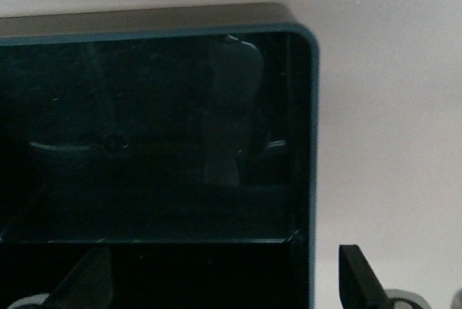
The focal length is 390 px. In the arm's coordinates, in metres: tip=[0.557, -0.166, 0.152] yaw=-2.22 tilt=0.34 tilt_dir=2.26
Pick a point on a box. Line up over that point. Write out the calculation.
Box: pixel (147, 134)
Where the gripper would land: (251, 99)
Gap right in the image ≈ -0.089 m
Gap up in the image ≈ -0.035 m
Image right, in the arm's axes = (cos(yaw), sin(yaw)) = (cos(-2.22), sin(-2.22)) = (-0.605, -0.797)
Image up, in the arm's axes = (-sin(yaw), cos(yaw)) = (0.797, -0.605)
Move = gap right × image right + gap up × image up = -0.089 × (-0.605, -0.797) + (-0.035) × (0.797, -0.605) = (0.026, 0.092) m
New position = tip + move = (0.557, -0.166) + (0.026, 0.092) = (0.583, -0.074) m
Distance to move = √(0.026² + 0.092²) = 0.096 m
Lined up already (within 0.02 m)? 0.096 ≥ 0.02, so no
